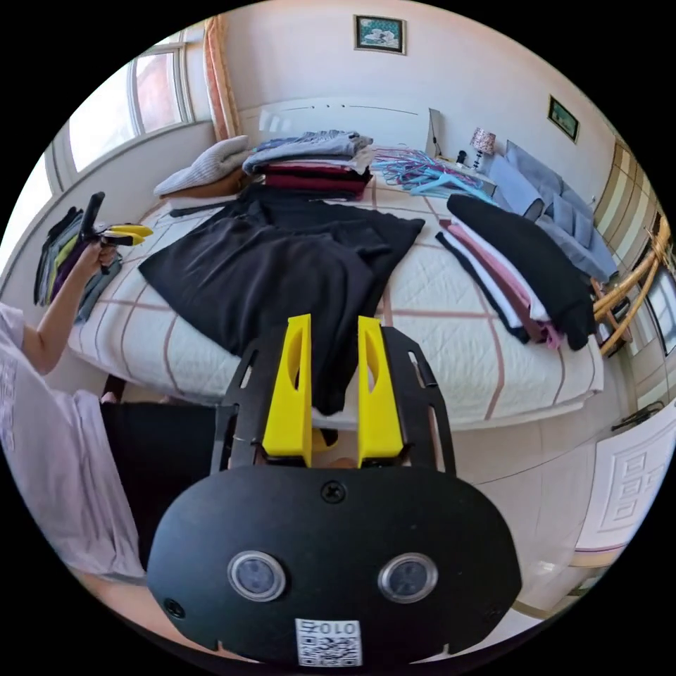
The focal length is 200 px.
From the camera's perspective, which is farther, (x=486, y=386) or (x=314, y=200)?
(x=314, y=200)

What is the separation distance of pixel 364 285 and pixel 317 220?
0.22 meters

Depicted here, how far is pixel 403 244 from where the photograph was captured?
0.34m

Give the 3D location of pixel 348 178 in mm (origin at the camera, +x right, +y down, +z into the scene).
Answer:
(27, -422, 401)

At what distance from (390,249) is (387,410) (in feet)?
1.04

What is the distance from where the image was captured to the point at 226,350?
9.94 inches

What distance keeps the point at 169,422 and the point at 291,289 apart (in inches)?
10.44

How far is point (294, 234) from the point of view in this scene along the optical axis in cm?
34.9

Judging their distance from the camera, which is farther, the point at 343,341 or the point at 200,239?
the point at 200,239

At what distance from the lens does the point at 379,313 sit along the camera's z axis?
0.27 m

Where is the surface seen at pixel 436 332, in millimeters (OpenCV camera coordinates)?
(139, -16, 257)

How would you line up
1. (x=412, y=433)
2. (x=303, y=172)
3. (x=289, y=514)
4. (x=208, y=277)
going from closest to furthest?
(x=289, y=514), (x=412, y=433), (x=208, y=277), (x=303, y=172)

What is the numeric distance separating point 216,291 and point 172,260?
18.1cm

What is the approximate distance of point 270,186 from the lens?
0.45m

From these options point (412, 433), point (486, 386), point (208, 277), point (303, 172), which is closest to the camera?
point (412, 433)

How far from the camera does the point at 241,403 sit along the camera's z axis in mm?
71

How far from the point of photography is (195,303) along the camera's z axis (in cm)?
26.5

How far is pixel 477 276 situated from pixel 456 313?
110mm

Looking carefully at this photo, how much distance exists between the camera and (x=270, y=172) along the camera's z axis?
41.1 cm

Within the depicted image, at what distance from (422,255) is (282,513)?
40.9 cm

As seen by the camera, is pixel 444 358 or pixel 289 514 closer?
pixel 289 514

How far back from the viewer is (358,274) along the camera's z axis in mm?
286

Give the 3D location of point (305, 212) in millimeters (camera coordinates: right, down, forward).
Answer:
(-78, -309, 402)
